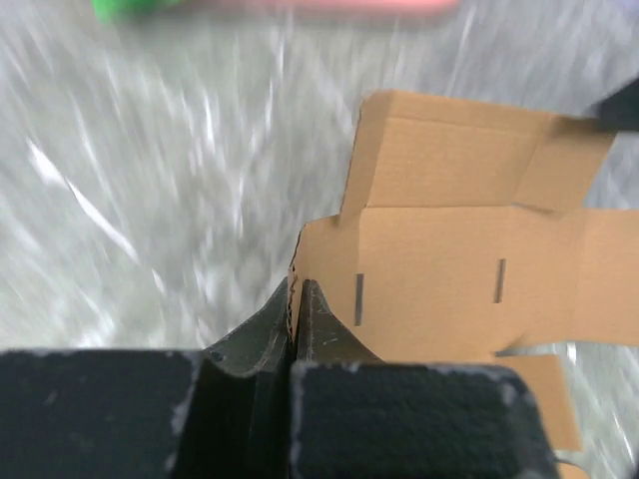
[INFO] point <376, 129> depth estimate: 173 millimetres.
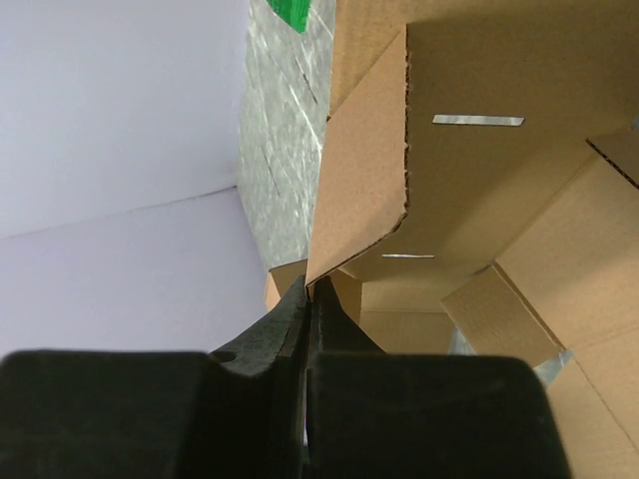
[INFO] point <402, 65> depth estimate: 95 millimetres.
